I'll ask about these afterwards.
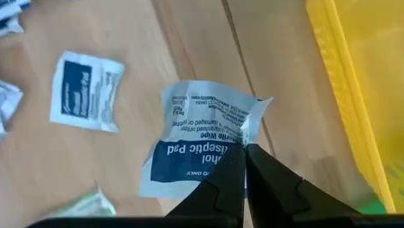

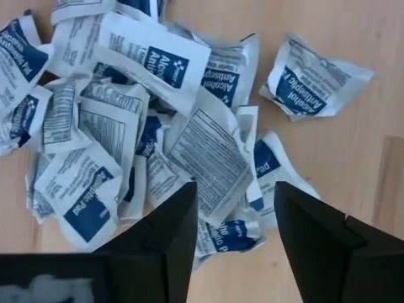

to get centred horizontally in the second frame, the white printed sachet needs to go left.
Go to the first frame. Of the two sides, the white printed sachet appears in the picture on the left.
